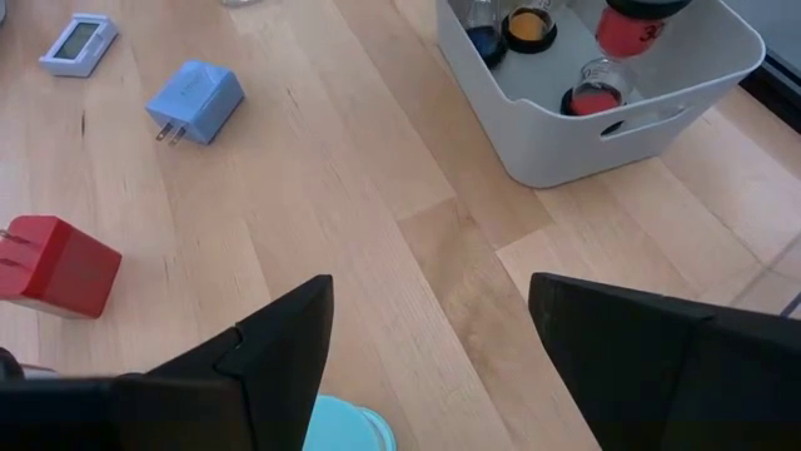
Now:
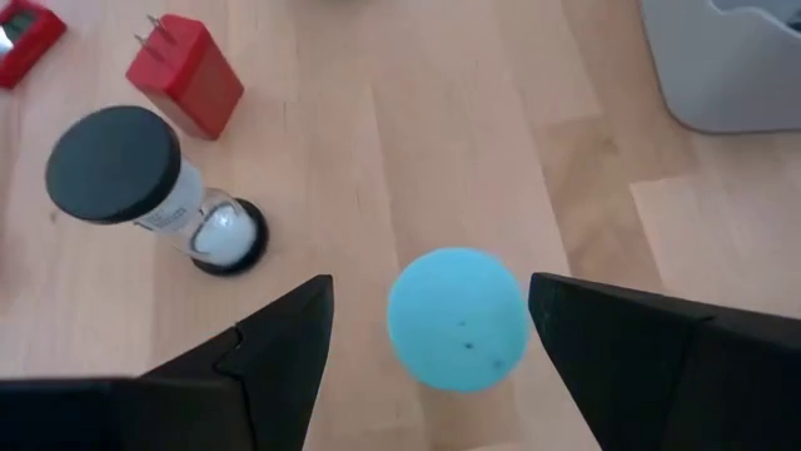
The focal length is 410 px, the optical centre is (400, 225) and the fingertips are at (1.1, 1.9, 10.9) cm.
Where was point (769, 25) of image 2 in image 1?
[540, 112]
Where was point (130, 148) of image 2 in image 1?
out of view
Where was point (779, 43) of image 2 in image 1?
[555, 124]
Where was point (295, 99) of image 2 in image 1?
[175, 253]
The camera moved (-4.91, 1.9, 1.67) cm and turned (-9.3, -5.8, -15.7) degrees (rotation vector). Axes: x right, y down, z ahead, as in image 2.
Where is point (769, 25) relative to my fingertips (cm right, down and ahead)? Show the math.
Match in image 1: (540, 112)
Lens distortion: small
Corrected for the turn = (540, 112) rotated by (9.3, 5.8, 15.7) degrees = (635, 84)
Parallax in x = 635 - 769 = -134 px
Pixels from centre = 635 - 400 = 235 px
Depth = (focal length * move right - pixels from centre * move ahead) / parallax = (410 * (-4.91) - 235 * 1.67) / (-134) = (-2013.1 - 392.45) / (-134) = -2405.55 / (-134) = 18.0 cm
Right of the camera: about 16.4 cm
Down from the camera: about -8.8 cm
From the fingertips = (right, down, depth) - fingertips = (16.4, -8.8, 18.0) - (1.1, 1.9, 10.9) = (15.3, -10.7, 7.1) cm
Between the fingers? no
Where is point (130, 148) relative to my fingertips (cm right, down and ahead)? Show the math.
Match in image 1: out of view, so can't triangulate
Estimated depth: about 14.5 cm
Right of the camera: about -9.7 cm
Down from the camera: about -2.8 cm
From the fingertips = (right, down, depth) - fingertips = (-9.7, -2.8, 14.5) - (1.1, 1.9, 10.9) = (-10.8, -4.7, 3.6) cm
Between the fingers? no
